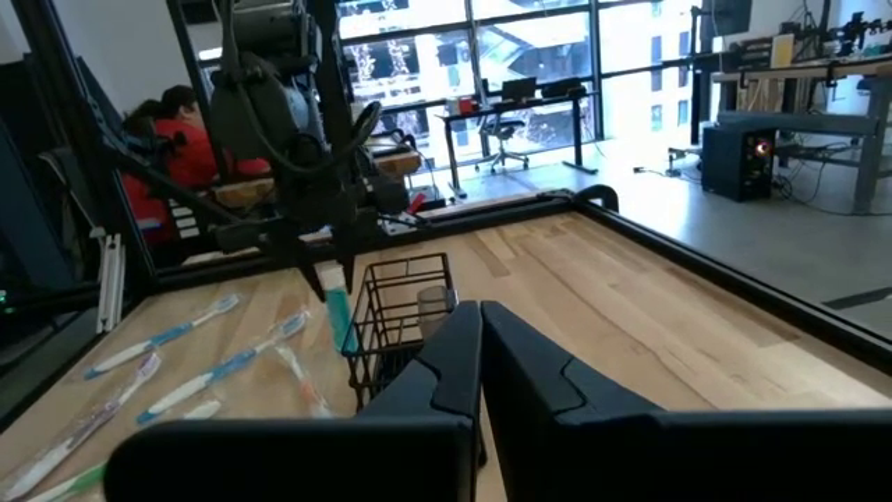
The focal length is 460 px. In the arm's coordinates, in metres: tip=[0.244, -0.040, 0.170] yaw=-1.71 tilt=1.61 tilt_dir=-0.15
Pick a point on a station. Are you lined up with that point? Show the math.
Station: pixel (406, 314)
Where the gripper would land if lowered straight down: below the picture
Gap right in the picture ~ -0.083 m
Gap up in the picture ~ 0.372 m
Picture right, in the arm's axes = (cos(yaw), sin(yaw)) = (cos(-1.71), sin(-1.71)) = (-0.139, -0.990)
Picture up, in the arm's axes = (-sin(yaw), cos(yaw)) = (0.990, -0.139)
Move = gap right * picture right + gap up * picture up = -0.083 * (-0.139, -0.990) + 0.372 * (0.990, -0.139) = (0.380, 0.030) m
Goal = tip + move = (0.244, -0.040) + (0.380, 0.030) = (0.624, -0.010) m
Length of the move = sqrt(0.380**2 + 0.030**2) = 0.381 m
Lined up (within 0.02 m)? 0.381 >= 0.02, so no
